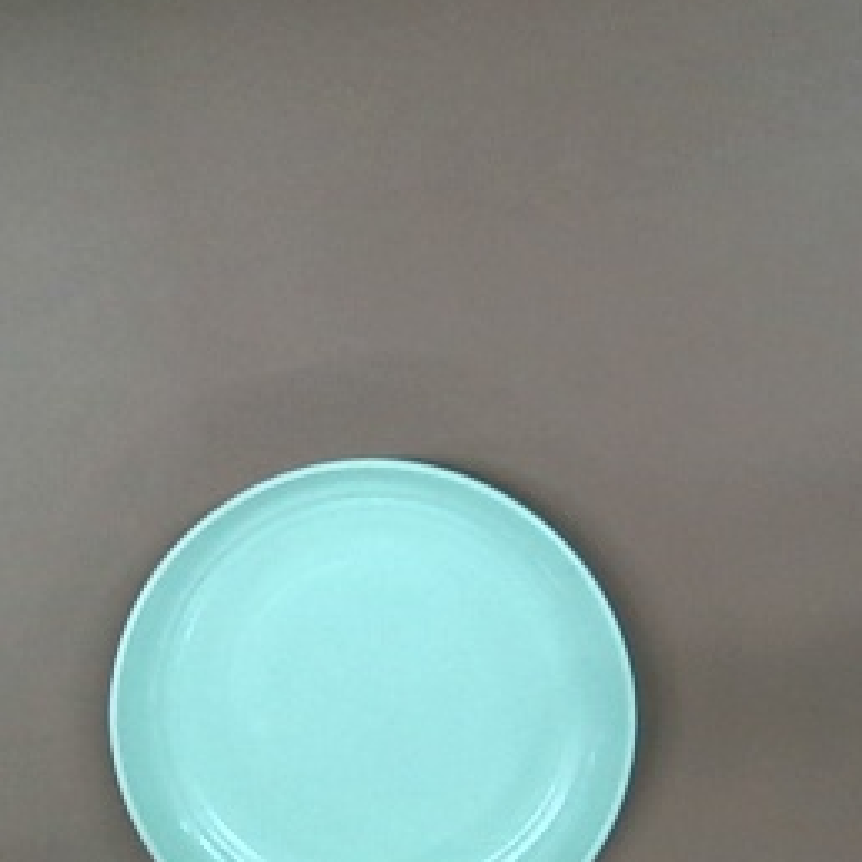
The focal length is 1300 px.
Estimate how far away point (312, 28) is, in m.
0.493
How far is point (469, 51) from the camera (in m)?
0.492
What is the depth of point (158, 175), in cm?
49.9
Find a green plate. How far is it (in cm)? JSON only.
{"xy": [372, 693], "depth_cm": 50.7}
